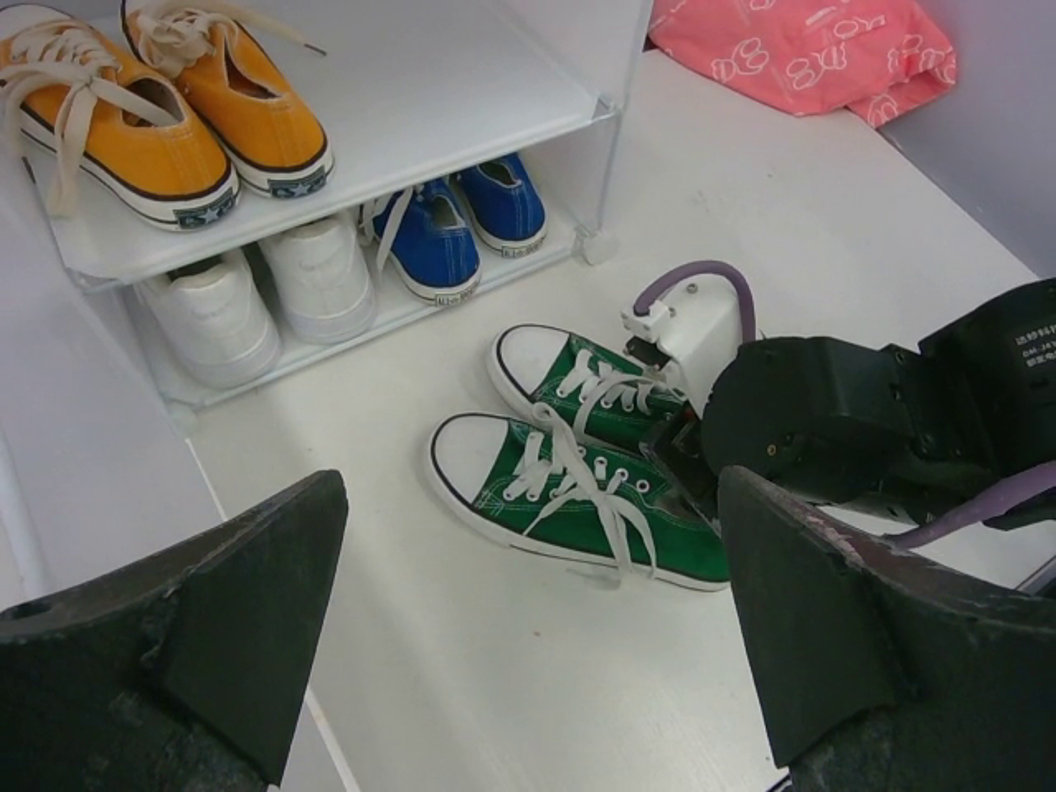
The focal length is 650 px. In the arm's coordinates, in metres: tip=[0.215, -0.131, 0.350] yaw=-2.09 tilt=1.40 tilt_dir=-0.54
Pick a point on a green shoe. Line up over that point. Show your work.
Green shoe: at (540, 494)
Going straight down, the gripper lands at: (487, 669)
Error right in the picture ≈ 0.034 m
Error up in the picture ≈ 0.114 m
Picture right, in the arm's axes = (cos(yaw), sin(yaw)) = (cos(-2.09), sin(-2.09)) = (-0.496, -0.868)
Picture up, in the arm's axes = (-sin(yaw), cos(yaw)) = (0.868, -0.496)
Move = error right × picture right + error up × picture up = 0.034 × (-0.496, -0.868) + 0.114 × (0.868, -0.496) = (0.082, -0.086) m
New position = tip + move = (0.215, -0.131) + (0.082, -0.086) = (0.297, -0.217) m
Distance to move = √(0.082² + (-0.086)²) = 0.119 m
Lined up before the move (within 0.02 m)? 0.119 ≥ 0.02, so no
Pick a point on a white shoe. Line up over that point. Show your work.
White shoe: at (218, 325)
Going straight down, the gripper lands at: (487, 669)
Error right in the picture ≈ -0.198 m
Error up in the picture ≈ 0.214 m
Picture right, in the arm's axes = (cos(yaw), sin(yaw)) = (cos(-2.09), sin(-2.09)) = (-0.496, -0.868)
Picture up, in the arm's axes = (-sin(yaw), cos(yaw)) = (0.868, -0.496)
Move = error right × picture right + error up × picture up = -0.198 × (-0.496, -0.868) + 0.214 × (0.868, -0.496) = (0.284, 0.066) m
New position = tip + move = (0.215, -0.131) + (0.284, 0.066) = (0.499, -0.065) m
Distance to move = √(0.284² + 0.066²) = 0.292 m
Lined up before the move (within 0.02 m)? 0.292 ≥ 0.02, so no
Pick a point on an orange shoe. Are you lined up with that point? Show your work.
Orange shoe: at (195, 42)
Going straight down, the gripper lands at: (487, 669)
Error right in the picture ≈ -0.207 m
Error up in the picture ≈ 0.355 m
Picture right, in the arm's axes = (cos(yaw), sin(yaw)) = (cos(-2.09), sin(-2.09)) = (-0.496, -0.868)
Picture up, in the arm's axes = (-sin(yaw), cos(yaw)) = (0.868, -0.496)
Move = error right × picture right + error up × picture up = -0.207 × (-0.496, -0.868) + 0.355 × (0.868, -0.496) = (0.411, 0.004) m
New position = tip + move = (0.215, -0.131) + (0.411, 0.004) = (0.626, -0.127) m
Distance to move = √(0.411² + 0.004²) = 0.411 m
Lined up (within 0.02 m)? 0.411 ≥ 0.02, so no
